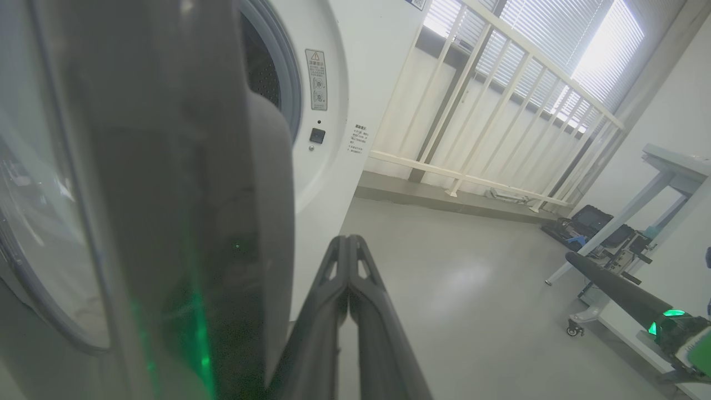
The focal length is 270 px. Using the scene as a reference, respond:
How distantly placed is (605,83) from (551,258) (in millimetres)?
1241

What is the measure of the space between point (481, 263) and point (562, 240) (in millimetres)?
1094

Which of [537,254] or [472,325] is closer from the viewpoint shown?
[472,325]

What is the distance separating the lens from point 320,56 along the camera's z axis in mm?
368

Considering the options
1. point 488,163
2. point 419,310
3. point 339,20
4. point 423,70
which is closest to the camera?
point 339,20

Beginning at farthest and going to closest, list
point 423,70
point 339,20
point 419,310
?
point 423,70, point 419,310, point 339,20

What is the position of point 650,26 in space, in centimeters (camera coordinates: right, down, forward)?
(195.1, -110.6, 166.1)

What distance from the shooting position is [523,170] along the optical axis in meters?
1.786

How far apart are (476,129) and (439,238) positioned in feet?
2.185

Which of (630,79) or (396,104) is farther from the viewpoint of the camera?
(630,79)

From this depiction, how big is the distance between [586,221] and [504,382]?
74.47 inches

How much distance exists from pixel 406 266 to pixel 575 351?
63.9 cm

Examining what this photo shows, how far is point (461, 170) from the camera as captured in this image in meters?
1.629

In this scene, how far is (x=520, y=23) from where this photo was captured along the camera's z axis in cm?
133.3

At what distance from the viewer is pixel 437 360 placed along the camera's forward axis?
69.0 cm

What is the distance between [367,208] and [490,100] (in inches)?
34.09

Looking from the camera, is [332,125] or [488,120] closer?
[332,125]

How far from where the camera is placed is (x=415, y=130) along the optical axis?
58.14 inches

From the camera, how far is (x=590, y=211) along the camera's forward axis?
1991 millimetres

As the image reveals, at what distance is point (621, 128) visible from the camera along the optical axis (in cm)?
182.2

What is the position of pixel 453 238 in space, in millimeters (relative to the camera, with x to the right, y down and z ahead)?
(491, 221, 1360)

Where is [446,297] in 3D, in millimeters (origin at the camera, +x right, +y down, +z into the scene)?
(315, 356, 935)

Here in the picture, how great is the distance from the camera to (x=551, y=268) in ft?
4.771
